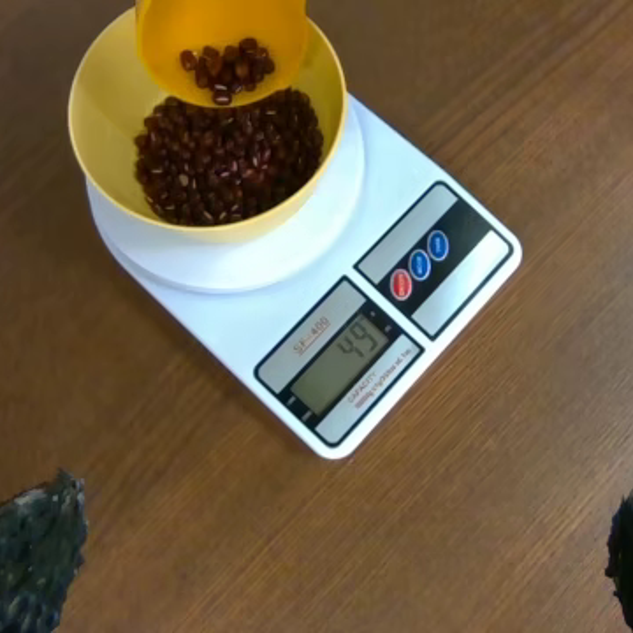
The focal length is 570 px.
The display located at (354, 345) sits 192 millimetres from the gripper's fingertips.
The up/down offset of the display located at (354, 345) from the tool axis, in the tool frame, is 66 millimetres down.
